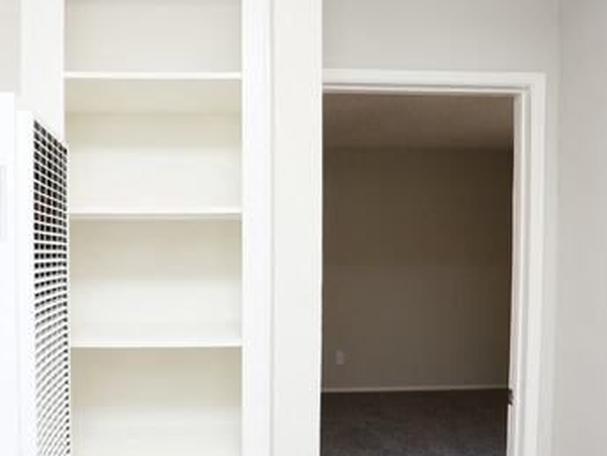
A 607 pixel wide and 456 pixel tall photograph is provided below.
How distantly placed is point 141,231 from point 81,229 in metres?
0.18

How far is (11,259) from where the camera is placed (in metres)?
1.00

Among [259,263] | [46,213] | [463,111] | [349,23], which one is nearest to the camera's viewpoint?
[46,213]

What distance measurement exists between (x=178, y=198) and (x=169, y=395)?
0.62 metres

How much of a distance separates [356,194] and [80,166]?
4972mm

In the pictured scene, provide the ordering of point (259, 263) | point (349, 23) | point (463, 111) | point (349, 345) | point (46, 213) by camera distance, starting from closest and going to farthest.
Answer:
point (46, 213) < point (259, 263) < point (349, 23) < point (463, 111) < point (349, 345)

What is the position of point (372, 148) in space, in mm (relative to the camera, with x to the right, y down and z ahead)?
(708, -824, 6813)

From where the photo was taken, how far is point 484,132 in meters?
5.91

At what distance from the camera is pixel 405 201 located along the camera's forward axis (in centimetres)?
683

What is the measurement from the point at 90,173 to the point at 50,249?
2.44 feet

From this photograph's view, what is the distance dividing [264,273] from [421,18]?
4.15 ft

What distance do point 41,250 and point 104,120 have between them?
0.90m

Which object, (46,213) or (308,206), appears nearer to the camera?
(46,213)

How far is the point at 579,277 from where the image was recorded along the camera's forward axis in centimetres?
226

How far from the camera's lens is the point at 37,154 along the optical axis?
109cm

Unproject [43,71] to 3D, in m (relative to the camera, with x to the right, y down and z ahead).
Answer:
(-0.67, -0.40, 1.60)

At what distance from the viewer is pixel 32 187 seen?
1.03m

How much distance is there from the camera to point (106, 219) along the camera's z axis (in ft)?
5.79

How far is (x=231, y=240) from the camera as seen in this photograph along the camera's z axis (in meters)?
1.97

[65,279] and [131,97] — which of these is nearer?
[65,279]

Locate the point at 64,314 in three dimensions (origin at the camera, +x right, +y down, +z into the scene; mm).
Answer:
(-539, 193, 1357)

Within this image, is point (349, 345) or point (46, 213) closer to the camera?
point (46, 213)

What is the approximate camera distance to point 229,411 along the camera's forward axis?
1945 mm
